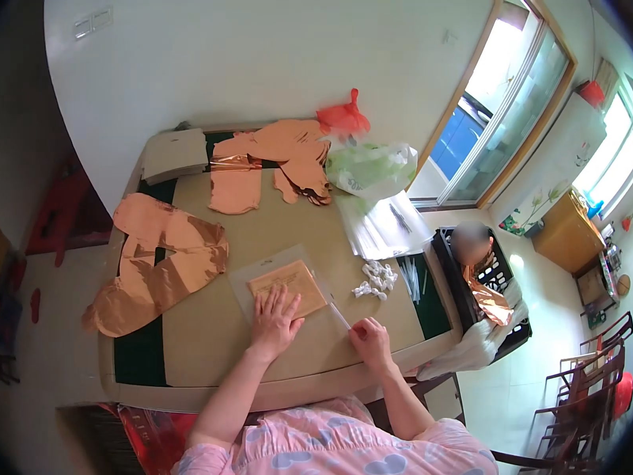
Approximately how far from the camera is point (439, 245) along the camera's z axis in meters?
0.686

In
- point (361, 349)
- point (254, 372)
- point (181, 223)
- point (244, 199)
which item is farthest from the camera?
point (244, 199)

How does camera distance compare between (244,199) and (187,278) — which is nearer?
(187,278)

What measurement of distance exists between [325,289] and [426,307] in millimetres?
286

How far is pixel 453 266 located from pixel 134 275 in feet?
2.775

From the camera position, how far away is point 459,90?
0.944 meters

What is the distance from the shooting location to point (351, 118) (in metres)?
0.931

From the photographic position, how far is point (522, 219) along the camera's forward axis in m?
1.996

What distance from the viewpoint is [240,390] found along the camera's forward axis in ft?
1.195

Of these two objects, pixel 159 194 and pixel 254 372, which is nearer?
pixel 254 372

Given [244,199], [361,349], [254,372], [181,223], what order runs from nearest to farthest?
[254,372], [361,349], [181,223], [244,199]

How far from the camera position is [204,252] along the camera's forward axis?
0.526 metres

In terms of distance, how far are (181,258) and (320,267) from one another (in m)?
0.331

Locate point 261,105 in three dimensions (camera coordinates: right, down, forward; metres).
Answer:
(-0.227, -0.552, 0.894)

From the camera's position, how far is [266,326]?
17.18 inches

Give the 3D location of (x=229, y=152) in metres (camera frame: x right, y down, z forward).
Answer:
(-0.291, -0.288, 0.749)

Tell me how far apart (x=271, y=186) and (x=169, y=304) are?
1.410 ft

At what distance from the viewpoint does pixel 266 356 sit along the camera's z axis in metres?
0.403

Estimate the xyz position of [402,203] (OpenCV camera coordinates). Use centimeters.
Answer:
(28.3, -11.1, 76.0)

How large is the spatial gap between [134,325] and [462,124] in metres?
2.792

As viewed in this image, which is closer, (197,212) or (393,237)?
(197,212)

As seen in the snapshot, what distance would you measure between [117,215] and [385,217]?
79.2 centimetres

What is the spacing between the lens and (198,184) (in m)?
0.652
